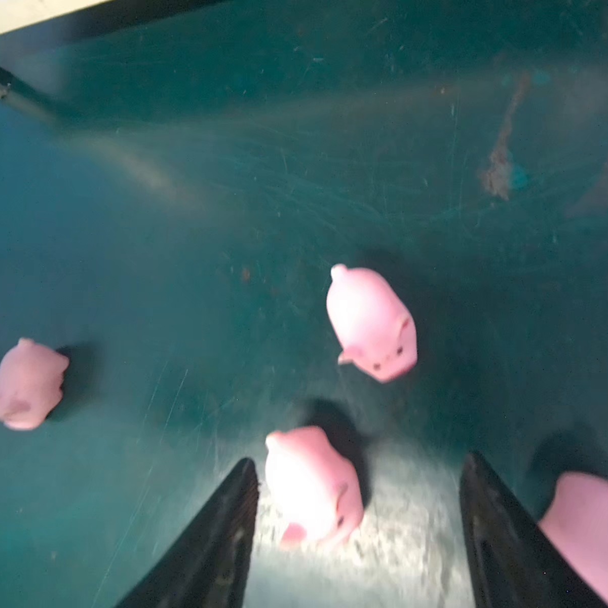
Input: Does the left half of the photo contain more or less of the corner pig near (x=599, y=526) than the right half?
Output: less
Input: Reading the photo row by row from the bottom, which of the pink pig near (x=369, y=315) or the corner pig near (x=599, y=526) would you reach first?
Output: the corner pig
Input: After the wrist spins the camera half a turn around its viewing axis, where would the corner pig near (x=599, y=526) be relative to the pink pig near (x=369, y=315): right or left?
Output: left
